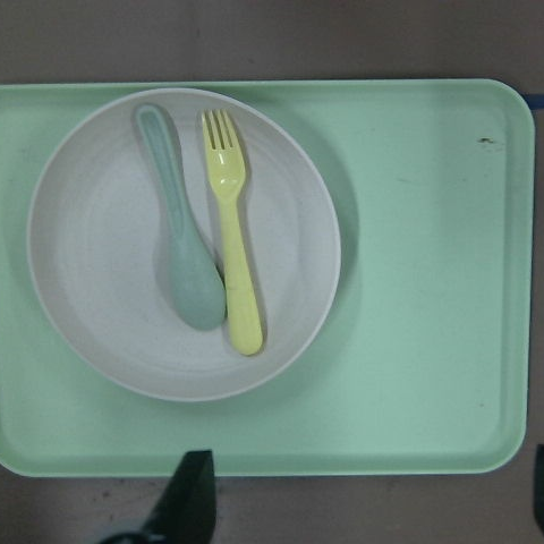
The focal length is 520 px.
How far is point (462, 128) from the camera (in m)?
0.324
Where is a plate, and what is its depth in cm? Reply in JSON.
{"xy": [96, 221], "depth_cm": 32.3}
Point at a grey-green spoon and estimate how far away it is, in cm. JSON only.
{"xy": [197, 288], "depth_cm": 33.3}
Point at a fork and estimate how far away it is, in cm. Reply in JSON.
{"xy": [222, 146], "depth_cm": 30.9}
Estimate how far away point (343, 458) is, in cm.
35.0
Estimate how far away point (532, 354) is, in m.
0.343
